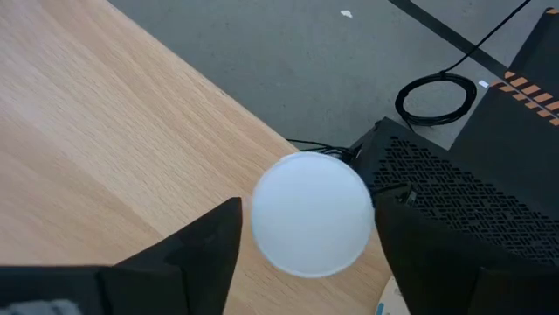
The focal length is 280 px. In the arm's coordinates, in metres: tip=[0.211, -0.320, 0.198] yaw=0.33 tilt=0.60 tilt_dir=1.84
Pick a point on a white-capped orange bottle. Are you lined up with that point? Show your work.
White-capped orange bottle: at (312, 214)
Spot straight below the gripper: (308, 207)
Error right in the image: about 0.000 m
Error up in the image: about -0.002 m
Image right, in the arm's axes = (cos(yaw), sin(yaw)) = (cos(0.33), sin(0.33)) = (0.946, 0.324)
Image up, in the arm's axes = (-sin(yaw), cos(yaw)) = (-0.324, 0.946)
Move = error right * image right + error up * image up = 0.000 * (0.946, 0.324) + (-0.002) * (-0.324, 0.946) = (0.001, -0.002) m
Target = tip + move = (0.211, -0.320) + (0.001, -0.002) = (0.212, -0.322) m
Length of the move = sqrt(0.001^2 + (-0.002)^2) = 0.002 m
Lined up (within 0.02 m)? 0.002 < 0.02, so yes
